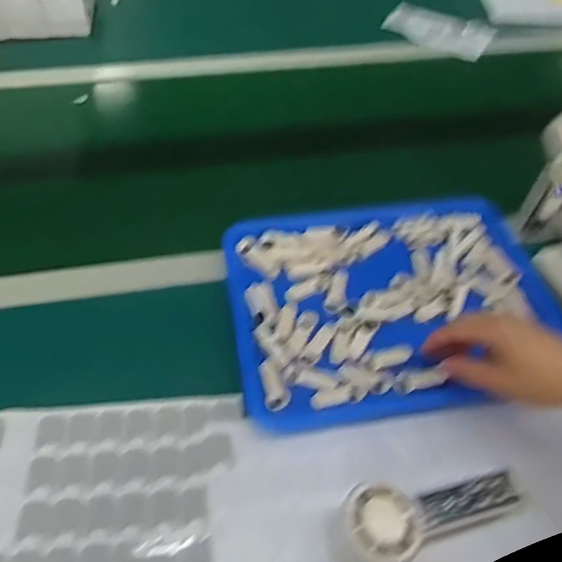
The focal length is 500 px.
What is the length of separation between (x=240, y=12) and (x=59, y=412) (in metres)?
0.809

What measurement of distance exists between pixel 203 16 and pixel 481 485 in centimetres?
92.7

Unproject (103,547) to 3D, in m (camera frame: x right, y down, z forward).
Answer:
(-0.143, 0.214, 0.398)

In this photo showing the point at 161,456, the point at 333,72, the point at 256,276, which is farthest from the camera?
the point at 333,72

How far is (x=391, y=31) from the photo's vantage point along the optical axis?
3.044ft

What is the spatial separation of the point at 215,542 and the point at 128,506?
80 mm

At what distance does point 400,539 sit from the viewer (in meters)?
0.361

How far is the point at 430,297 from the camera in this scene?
0.549 meters

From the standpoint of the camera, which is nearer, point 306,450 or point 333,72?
point 306,450

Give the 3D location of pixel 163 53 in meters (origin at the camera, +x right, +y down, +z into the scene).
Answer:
(-0.232, -0.447, 0.961)

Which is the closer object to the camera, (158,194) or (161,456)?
(161,456)

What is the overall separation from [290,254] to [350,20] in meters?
0.585

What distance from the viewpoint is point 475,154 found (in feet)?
2.250

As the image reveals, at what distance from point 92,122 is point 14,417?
0.592m

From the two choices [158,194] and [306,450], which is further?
[158,194]

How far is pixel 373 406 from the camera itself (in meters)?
0.481

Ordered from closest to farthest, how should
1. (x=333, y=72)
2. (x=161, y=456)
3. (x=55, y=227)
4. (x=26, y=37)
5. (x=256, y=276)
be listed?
(x=161, y=456)
(x=256, y=276)
(x=55, y=227)
(x=333, y=72)
(x=26, y=37)

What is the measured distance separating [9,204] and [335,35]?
656mm

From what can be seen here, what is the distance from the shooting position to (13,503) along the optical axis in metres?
0.411

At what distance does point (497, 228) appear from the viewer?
59.3cm

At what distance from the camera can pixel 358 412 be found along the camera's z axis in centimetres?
47.7

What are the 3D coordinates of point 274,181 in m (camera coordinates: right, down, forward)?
(-0.011, -0.153, 0.762)

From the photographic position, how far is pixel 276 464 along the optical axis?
442 mm
